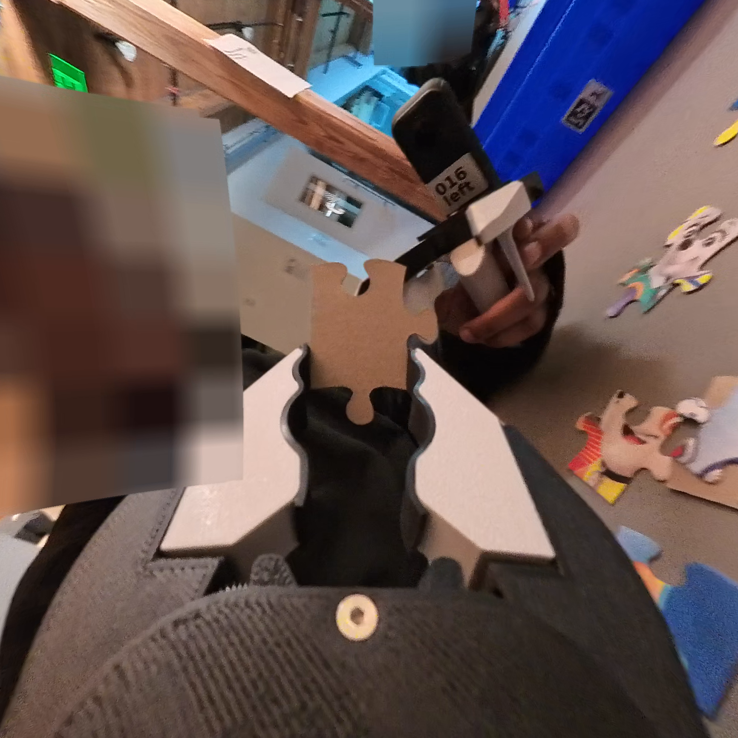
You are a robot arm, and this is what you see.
Relative to the camera, point (697,407) sits at a depth of 17 cm.
Point (308,434) sits 41 cm from the camera.
Between point (569,350) and point (301,102), the more distant from the lens is point (301,102).
Looking through the camera, point (539,171) is about 44 cm away.
The actual distance between point (569,350) and point (10,572) is close to 347 cm.
Seen from the camera, point (358,191) lies further off than point (10,572) by about 279 cm.
